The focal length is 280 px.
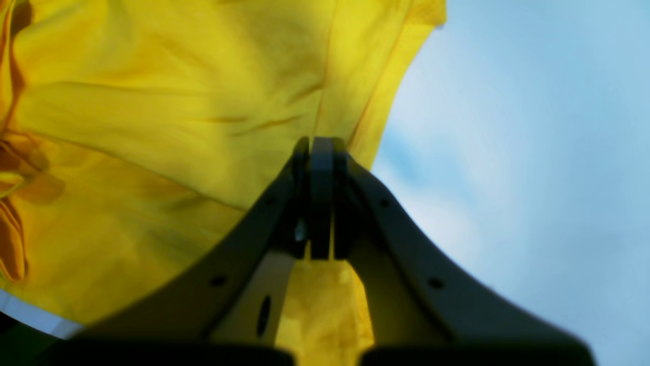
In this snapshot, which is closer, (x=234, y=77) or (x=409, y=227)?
(x=409, y=227)

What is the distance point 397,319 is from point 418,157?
11.2 centimetres

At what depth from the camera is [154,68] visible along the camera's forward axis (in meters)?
0.15

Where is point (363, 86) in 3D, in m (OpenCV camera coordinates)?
(0.019, -0.050, 0.144)

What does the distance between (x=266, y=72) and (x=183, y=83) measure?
4.7 centimetres

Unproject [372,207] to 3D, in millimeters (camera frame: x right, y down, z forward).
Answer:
(13, 7, 79)

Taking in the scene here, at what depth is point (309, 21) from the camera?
143mm

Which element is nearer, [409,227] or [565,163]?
[409,227]

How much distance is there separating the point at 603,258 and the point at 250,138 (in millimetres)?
215

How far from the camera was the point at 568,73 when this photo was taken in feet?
0.48

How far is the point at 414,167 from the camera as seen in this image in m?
0.16

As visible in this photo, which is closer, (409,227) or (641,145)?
(409,227)

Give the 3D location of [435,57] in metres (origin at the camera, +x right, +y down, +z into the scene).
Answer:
(0.060, -0.069, 0.152)

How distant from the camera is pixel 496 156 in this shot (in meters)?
0.16

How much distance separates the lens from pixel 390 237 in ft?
0.23

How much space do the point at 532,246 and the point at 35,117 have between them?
0.29 meters

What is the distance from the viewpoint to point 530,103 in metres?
0.15

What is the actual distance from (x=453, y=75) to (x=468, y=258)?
10.7 cm

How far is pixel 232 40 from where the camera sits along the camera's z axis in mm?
148

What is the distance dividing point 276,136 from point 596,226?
18.9 cm

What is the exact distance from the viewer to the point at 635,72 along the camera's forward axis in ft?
0.47
